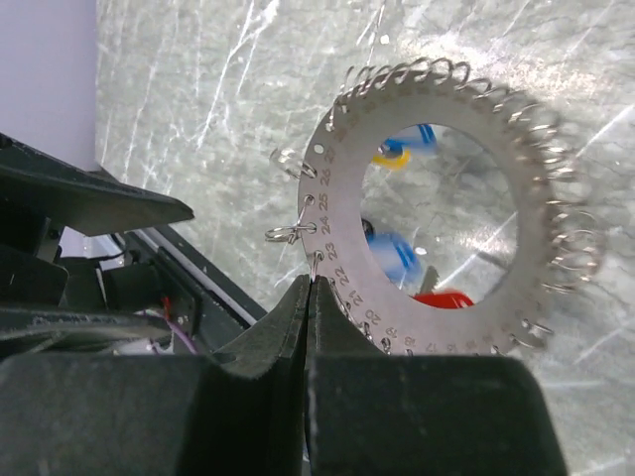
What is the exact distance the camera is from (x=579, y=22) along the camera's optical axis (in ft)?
0.612

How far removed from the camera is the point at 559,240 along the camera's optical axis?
20.1cm

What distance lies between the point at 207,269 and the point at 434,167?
301 mm

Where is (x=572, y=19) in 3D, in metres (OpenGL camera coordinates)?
(0.121, 0.106, -0.188)

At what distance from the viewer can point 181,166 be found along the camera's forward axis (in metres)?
0.457

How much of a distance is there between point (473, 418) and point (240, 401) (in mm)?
27

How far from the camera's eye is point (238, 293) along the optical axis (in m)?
0.417

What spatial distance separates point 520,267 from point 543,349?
4.9 centimetres

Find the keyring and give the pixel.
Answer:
(337,213)

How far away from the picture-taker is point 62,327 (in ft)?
0.473

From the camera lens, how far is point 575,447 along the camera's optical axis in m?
0.213

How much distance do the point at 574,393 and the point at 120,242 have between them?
23.48 inches

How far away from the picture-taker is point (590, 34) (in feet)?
0.606

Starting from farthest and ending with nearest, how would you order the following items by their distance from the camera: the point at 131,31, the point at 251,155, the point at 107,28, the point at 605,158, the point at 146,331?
the point at 107,28
the point at 131,31
the point at 251,155
the point at 605,158
the point at 146,331

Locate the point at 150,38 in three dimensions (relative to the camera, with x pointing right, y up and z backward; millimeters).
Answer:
(-211, 239, -466)

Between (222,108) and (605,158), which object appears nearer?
(605,158)

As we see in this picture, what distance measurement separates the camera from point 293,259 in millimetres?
349

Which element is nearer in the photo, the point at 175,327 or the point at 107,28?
the point at 175,327
